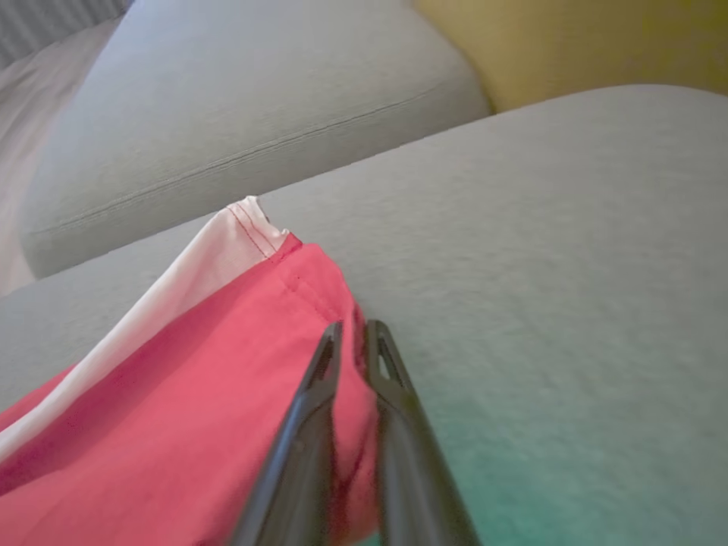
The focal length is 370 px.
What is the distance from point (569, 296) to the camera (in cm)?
15.7

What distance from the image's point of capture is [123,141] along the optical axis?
1.328 feet

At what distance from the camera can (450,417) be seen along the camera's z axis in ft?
0.431

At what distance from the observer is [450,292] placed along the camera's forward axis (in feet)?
0.553

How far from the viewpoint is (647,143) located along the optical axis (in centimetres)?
22.3

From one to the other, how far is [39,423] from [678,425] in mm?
225

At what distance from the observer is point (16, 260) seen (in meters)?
0.970

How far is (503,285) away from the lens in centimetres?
16.6

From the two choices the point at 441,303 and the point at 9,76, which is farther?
the point at 9,76

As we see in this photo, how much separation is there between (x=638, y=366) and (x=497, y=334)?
5.0cm

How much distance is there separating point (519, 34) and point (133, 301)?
16.02 inches

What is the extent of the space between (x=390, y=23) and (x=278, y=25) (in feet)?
0.495

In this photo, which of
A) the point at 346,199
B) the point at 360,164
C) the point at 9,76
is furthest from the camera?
the point at 9,76

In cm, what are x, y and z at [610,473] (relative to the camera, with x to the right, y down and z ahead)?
(7.8, 6.3, 11.3)

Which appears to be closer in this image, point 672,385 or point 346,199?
point 672,385

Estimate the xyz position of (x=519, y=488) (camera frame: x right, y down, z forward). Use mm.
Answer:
(49, 68, 114)

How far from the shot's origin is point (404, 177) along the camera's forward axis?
0.795 ft

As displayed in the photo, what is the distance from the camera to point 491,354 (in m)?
0.145

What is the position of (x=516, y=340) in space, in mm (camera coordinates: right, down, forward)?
(60, 27, 148)

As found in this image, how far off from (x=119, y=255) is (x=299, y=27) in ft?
1.276

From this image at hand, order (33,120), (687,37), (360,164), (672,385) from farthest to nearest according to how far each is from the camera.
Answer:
(33,120)
(687,37)
(360,164)
(672,385)

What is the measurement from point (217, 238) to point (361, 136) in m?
0.262

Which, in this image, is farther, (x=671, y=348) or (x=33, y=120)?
(x=33, y=120)
